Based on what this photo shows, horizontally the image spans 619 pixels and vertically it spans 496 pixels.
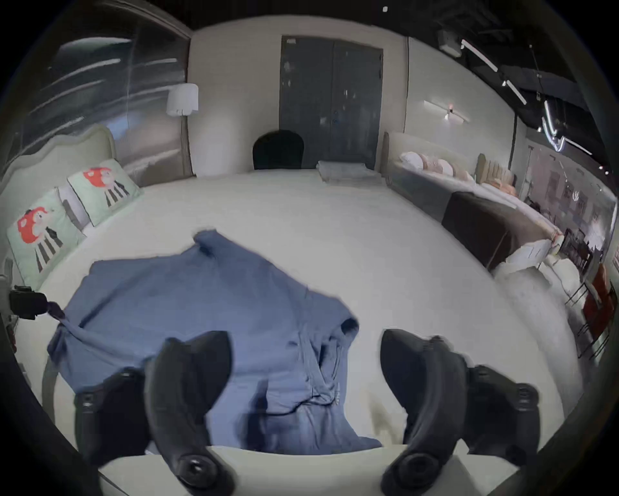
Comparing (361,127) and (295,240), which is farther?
(361,127)

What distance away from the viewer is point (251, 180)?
84.9 centimetres

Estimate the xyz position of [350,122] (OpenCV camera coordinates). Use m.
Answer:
(0.575, -1.783, 2.153)

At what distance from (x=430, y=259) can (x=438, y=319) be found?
0.17 m

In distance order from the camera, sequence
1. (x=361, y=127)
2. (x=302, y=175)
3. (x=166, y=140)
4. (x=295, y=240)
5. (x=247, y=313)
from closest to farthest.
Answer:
1. (x=247, y=313)
2. (x=295, y=240)
3. (x=302, y=175)
4. (x=166, y=140)
5. (x=361, y=127)

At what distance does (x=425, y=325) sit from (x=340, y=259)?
0.19m

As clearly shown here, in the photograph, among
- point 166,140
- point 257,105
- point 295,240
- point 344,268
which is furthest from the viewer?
point 257,105

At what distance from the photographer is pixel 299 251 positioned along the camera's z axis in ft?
1.18

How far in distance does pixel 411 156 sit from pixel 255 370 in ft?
8.96

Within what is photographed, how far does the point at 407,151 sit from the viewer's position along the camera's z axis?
2.17 meters

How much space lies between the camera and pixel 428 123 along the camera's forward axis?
2.08 meters

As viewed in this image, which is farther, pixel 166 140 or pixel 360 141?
pixel 360 141

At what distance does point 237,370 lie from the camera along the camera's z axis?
0.521ft

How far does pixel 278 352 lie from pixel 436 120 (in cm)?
360.1

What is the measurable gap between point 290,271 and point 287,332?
128mm

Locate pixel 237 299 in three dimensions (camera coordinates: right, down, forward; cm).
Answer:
(-10.2, 7.1, 23.9)

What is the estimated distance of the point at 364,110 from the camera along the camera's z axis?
204.4cm

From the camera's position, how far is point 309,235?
0.41 metres

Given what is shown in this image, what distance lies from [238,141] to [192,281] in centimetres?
251.4

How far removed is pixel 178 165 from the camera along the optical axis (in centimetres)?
184.4

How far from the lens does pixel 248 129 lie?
2043mm

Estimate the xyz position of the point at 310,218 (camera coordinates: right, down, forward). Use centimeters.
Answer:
(0.3, -8.1, 48.5)

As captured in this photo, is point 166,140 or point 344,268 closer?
point 344,268
